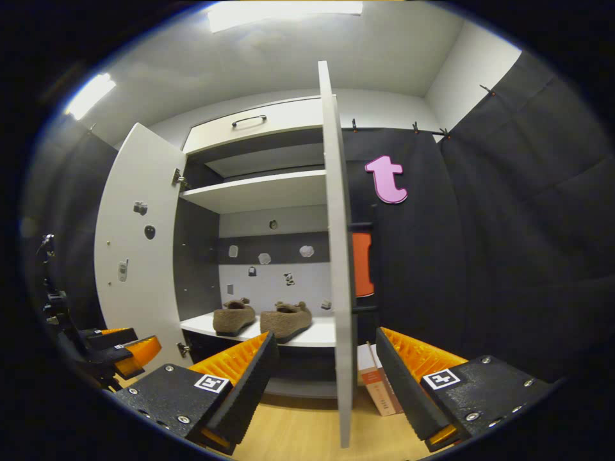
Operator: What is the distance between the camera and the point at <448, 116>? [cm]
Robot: Looks like 120 cm.
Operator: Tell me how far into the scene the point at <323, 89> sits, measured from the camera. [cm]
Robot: It's roughly 23 cm from the lens.
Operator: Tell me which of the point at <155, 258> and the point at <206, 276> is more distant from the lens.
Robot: The point at <206, 276> is more distant.
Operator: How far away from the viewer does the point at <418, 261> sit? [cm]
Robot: 77 cm or so.
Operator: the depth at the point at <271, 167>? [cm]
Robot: Around 73 cm.
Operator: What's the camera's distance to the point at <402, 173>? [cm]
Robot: Approximately 89 cm.
